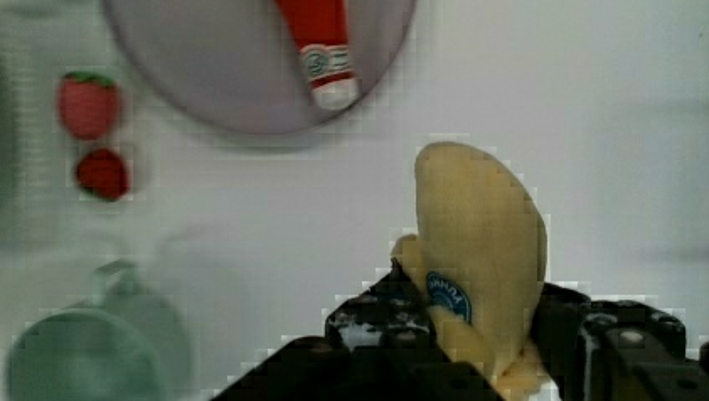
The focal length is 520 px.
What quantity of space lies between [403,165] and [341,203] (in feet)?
0.20

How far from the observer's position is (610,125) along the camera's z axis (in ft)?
1.39

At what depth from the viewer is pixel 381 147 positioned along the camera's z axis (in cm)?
43.3

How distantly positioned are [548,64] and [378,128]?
0.15m

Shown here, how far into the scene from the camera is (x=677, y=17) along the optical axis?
41.8 cm

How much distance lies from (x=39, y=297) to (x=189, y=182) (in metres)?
0.16

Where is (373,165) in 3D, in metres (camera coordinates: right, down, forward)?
(0.016, -0.029, 0.433)

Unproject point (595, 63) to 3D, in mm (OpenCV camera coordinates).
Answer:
(197, -112, 422)

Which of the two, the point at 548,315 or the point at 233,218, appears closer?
the point at 548,315

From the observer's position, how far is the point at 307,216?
1.434 feet

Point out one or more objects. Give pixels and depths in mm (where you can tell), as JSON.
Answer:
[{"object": "mug", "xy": [86, 352]}, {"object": "banana", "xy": [482, 251], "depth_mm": 144}, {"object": "red ketchup bottle", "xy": [319, 44]}, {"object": "grey plate", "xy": [251, 74], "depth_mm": 422}]

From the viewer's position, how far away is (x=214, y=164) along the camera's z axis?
1.442ft

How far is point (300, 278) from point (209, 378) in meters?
0.11

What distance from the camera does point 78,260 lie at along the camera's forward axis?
44.1 centimetres

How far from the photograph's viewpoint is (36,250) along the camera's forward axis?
44.1 cm

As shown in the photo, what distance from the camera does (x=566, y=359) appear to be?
135 mm

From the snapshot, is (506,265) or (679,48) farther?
(679,48)
